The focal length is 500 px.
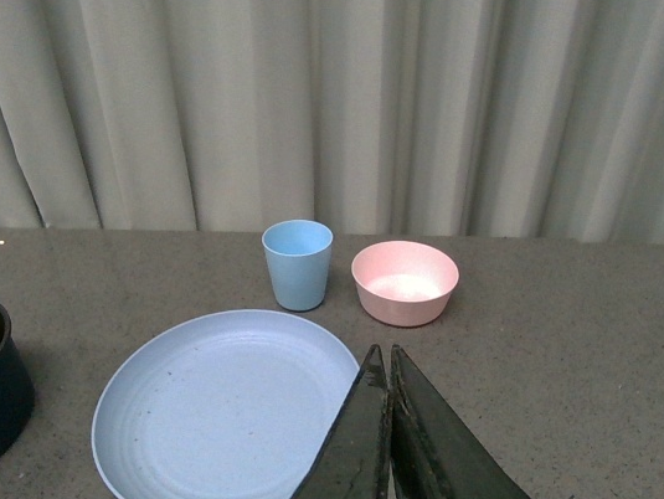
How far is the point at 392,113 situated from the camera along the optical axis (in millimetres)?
643

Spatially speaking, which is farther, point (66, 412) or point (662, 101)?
point (662, 101)

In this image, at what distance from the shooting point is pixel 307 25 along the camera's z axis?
0.59 m

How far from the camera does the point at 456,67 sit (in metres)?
0.61

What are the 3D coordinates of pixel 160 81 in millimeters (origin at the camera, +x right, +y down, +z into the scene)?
(-211, -207, 605)

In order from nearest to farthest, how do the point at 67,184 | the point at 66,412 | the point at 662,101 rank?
the point at 66,412 → the point at 662,101 → the point at 67,184

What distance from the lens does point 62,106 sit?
0.64 m

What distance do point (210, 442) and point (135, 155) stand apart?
0.41 m

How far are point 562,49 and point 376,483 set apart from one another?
0.65m

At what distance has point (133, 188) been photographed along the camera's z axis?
0.68 m

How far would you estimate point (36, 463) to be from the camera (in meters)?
0.39

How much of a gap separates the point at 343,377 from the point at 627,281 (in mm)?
411

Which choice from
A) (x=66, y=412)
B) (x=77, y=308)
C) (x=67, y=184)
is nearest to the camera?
(x=66, y=412)

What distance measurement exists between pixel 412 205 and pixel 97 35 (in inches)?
18.15

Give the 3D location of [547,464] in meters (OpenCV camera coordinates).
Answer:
(0.172, 0.171, 0.392)

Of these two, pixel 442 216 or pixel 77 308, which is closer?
pixel 77 308

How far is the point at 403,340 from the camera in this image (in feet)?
1.70

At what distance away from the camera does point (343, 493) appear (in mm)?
63

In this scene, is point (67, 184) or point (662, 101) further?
point (67, 184)

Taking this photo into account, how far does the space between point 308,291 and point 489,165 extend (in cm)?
33.5

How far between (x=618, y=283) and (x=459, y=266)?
0.20m

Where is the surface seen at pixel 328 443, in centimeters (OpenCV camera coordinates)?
(-0.1, 2.8, 7.2)

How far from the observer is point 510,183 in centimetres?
68.8
